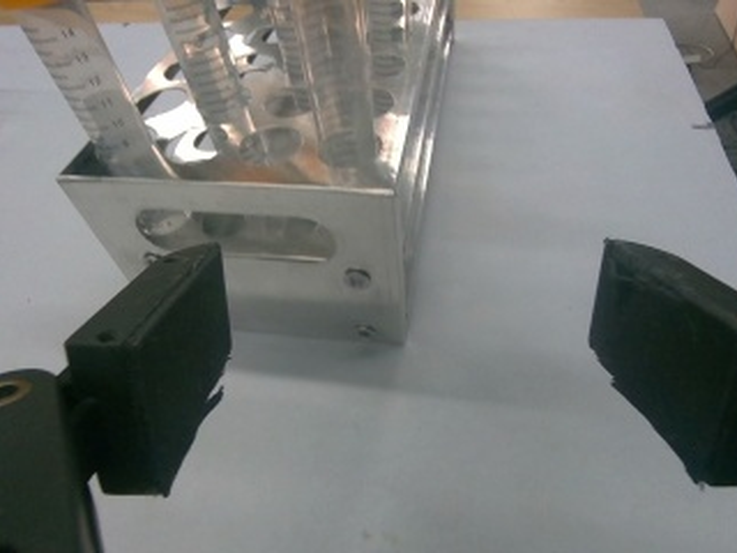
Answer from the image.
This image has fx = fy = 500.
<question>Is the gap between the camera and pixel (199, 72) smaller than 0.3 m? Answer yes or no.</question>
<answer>yes</answer>
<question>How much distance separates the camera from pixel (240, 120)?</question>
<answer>0.157 m</answer>
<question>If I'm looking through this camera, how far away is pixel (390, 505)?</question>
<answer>0.150 m</answer>
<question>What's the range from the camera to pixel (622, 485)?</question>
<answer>0.148 m</answer>
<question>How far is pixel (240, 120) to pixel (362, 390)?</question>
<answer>0.098 m</answer>
